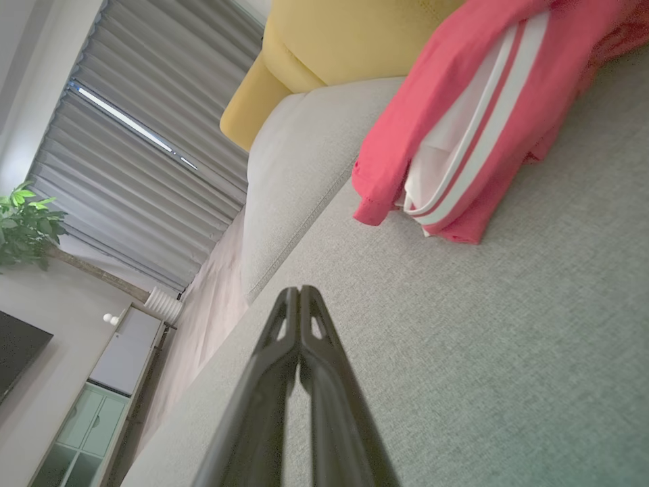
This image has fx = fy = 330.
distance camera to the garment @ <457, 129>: 197 millimetres.
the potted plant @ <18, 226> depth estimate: 2594 millimetres.
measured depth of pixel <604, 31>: 162 millimetres.
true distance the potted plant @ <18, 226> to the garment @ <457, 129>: 3597 millimetres.
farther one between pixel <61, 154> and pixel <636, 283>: Pixel <61, 154>.
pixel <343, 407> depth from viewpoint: 62 millimetres.
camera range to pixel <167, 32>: 3053 millimetres.
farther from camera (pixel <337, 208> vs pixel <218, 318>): Pixel <218, 318>.
